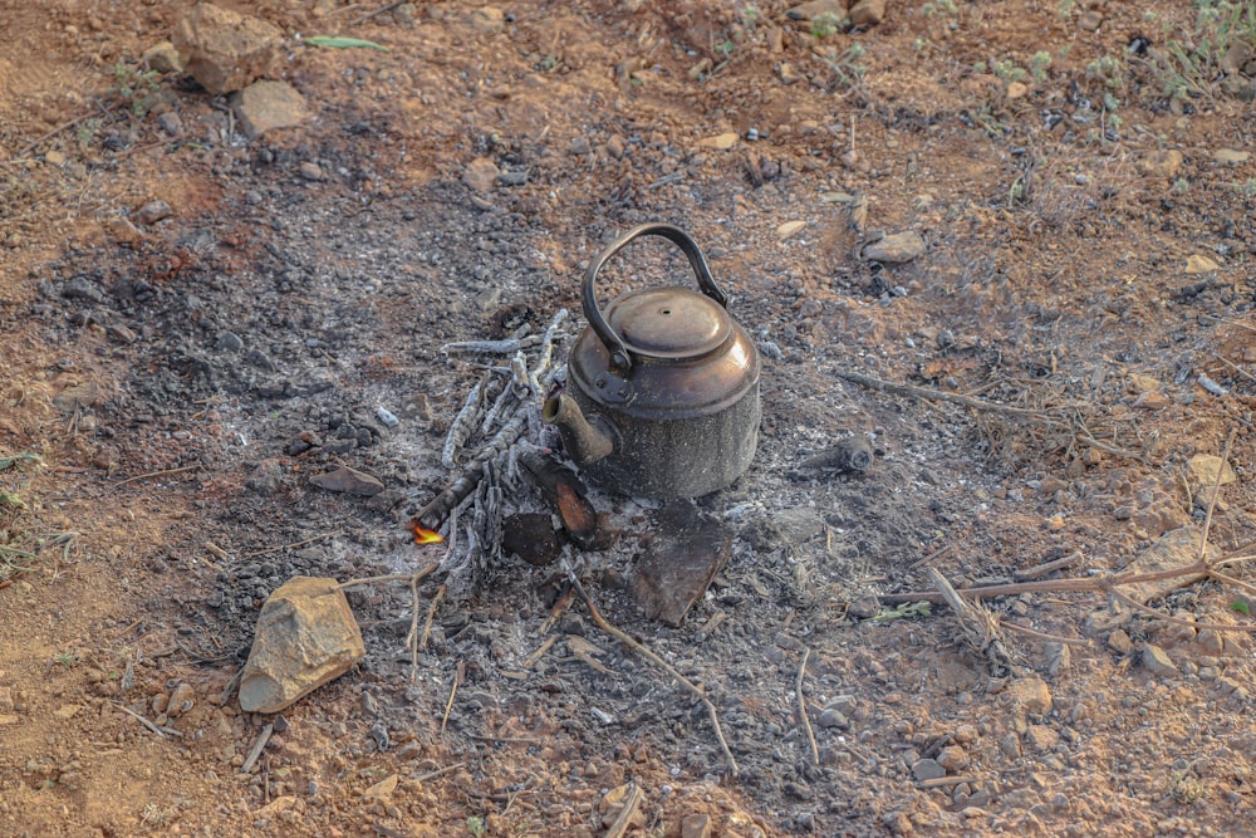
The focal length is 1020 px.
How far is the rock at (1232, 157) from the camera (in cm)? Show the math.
Opposite edges: (1213, 154), (1249, 159)
Real size ≈ 17.8 cm
Size in pixels = √((1249 - 1213)² + (159 - 154)²) = 36 px
Depth = focal length · real size / size in pixels = 1020 · 17.8 / 36 = 504.3 cm
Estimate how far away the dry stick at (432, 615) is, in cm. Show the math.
Opposite edges: (444, 583), (420, 648)
Real size ≈ 22.3 cm
Size in pixels = √((444 - 420)² + (648 - 583)²) = 69 px
Depth = focal length · real size / size in pixels = 1020 · 22.3 / 69 = 329.7 cm
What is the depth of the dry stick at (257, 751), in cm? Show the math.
Opposite edges: (272, 723), (243, 773)
Real size ≈ 16.6 cm
Size in pixels = √((272 - 243)² + (773 - 723)²) = 58 px
Depth = focal length · real size / size in pixels = 1020 · 16.6 / 58 = 291.9 cm
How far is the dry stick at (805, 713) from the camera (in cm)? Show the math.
Opposite edges: (804, 649), (814, 765)
Real size ≈ 35.0 cm
Size in pixels = √((814 - 804)² + (765 - 649)²) = 116 px
Depth = focal length · real size / size in pixels = 1020 · 35.0 / 116 = 307.8 cm
